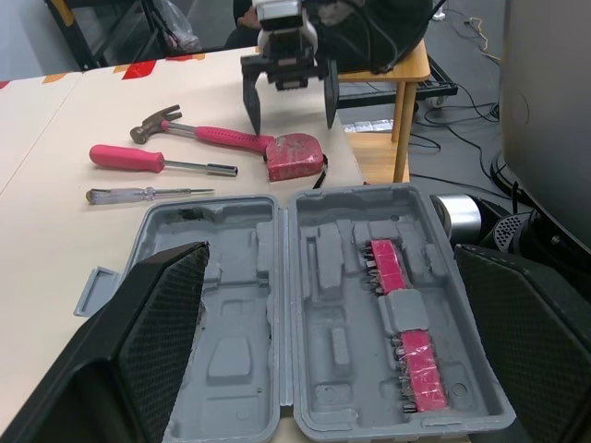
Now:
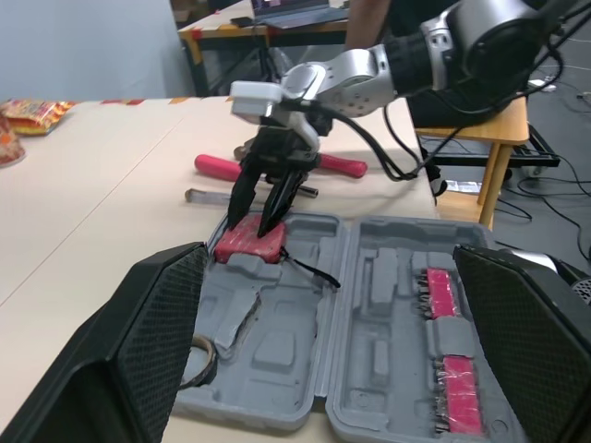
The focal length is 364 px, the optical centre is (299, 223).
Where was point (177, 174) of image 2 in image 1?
[71, 172]
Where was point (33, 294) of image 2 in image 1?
out of view
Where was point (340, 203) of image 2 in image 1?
[267, 179]
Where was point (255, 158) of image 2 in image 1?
moved
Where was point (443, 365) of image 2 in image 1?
[401, 342]
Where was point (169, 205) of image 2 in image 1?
[70, 212]
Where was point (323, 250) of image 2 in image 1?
[262, 237]
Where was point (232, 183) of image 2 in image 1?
[138, 173]
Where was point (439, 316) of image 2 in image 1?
[390, 290]
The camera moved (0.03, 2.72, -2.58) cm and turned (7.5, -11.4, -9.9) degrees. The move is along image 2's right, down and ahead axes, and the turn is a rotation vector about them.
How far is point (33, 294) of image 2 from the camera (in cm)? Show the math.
In image 1: out of view, so can't triangulate
Depth by eye: about 31.5 cm
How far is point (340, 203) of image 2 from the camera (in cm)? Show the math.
In image 1: (267, 179)
Lens distortion: small
Without the rotation = (267, 179) rotated by (-7.5, 11.4, 9.9) degrees = (343, 228)
Shift in y = 228 - 203 = 25 px
Pixels from centre = 228 - 223 = 5 px
Depth = (focal length * move down - pixels from centre * move ahead) / shift = (364 * 2.72 - 5 * (-2.58)) / 25 = (990.08 - (-12.9)) / 25 = 1002.98 / 25 = 40.1 cm
